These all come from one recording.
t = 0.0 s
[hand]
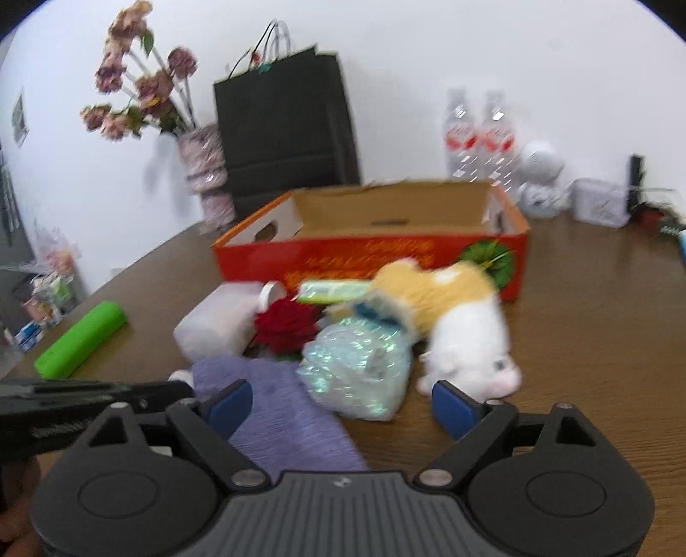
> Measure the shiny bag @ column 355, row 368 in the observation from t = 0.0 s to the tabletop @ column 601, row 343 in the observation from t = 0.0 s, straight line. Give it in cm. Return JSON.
{"estimate_cm": 21.6}
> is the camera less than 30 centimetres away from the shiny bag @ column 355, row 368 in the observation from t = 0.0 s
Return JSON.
{"estimate": true}
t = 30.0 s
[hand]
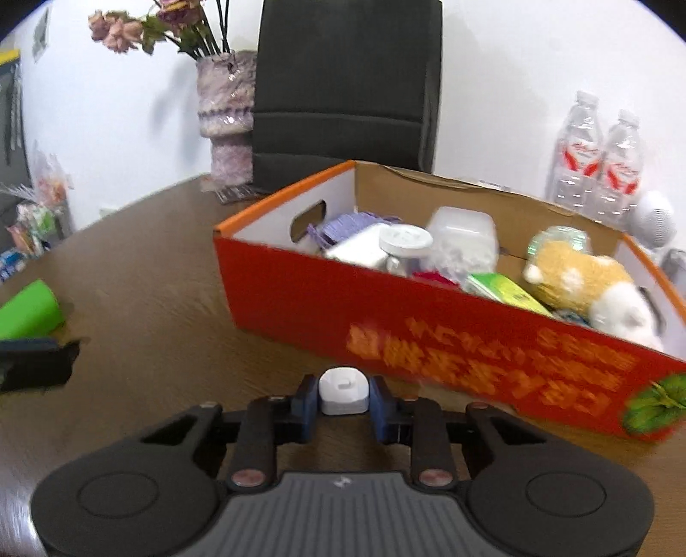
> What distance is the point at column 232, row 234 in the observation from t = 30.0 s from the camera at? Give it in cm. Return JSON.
{"estimate_cm": 18.1}
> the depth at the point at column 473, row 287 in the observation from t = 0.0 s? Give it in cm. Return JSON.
{"estimate_cm": 21.0}
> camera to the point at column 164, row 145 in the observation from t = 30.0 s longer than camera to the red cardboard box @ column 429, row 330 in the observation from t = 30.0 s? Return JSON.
{"estimate": true}
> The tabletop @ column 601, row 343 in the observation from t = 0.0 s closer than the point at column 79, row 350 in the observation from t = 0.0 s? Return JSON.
{"estimate": true}
